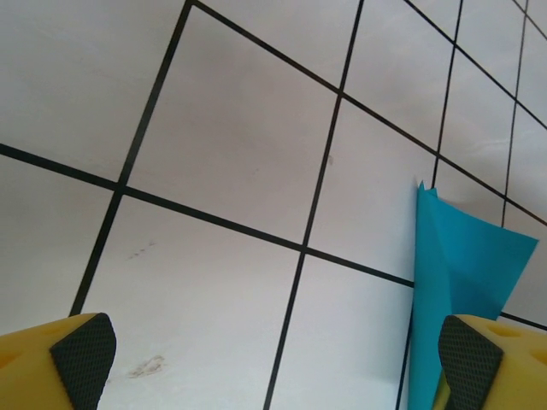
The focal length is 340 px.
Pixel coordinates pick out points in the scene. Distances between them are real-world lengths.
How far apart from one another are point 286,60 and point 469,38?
197 mm

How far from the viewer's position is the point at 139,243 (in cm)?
14.7

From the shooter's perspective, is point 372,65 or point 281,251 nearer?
point 281,251

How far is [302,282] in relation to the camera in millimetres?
187

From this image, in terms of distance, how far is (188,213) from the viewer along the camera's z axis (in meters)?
0.158

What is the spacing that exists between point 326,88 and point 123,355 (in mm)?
177

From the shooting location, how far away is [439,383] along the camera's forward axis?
0.201 metres

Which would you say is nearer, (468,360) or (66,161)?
(468,360)

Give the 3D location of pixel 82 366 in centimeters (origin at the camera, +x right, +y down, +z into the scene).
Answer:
(-4.6, 3.8, 8.1)

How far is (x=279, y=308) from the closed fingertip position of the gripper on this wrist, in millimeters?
88

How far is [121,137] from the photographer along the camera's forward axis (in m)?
0.146

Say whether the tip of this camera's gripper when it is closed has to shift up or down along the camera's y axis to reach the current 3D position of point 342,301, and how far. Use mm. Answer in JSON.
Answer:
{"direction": "down", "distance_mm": 22}

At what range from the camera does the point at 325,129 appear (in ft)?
0.663

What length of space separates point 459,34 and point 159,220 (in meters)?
0.287

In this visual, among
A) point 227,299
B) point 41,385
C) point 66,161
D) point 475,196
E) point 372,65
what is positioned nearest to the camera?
point 41,385

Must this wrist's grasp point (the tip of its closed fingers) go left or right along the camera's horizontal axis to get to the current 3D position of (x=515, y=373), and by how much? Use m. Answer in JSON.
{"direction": "right", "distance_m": 0.047}

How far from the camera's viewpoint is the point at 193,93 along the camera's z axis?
0.163 meters

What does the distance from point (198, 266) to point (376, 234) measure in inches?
4.64

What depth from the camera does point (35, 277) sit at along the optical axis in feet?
0.419

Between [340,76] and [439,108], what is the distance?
10.0cm

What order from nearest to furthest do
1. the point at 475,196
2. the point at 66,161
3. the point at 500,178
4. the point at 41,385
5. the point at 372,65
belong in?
the point at 41,385
the point at 66,161
the point at 372,65
the point at 475,196
the point at 500,178

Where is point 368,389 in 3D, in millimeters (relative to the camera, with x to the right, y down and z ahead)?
(60, 113, 207)

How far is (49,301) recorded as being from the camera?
0.129 meters

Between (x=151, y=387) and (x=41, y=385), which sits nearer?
(x=41, y=385)

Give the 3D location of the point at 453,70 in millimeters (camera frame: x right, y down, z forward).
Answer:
(147, -111, 272)

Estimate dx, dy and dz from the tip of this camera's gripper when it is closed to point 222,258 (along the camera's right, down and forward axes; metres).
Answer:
(-0.025, -0.009, 0.072)

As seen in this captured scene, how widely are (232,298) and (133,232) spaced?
0.057 m
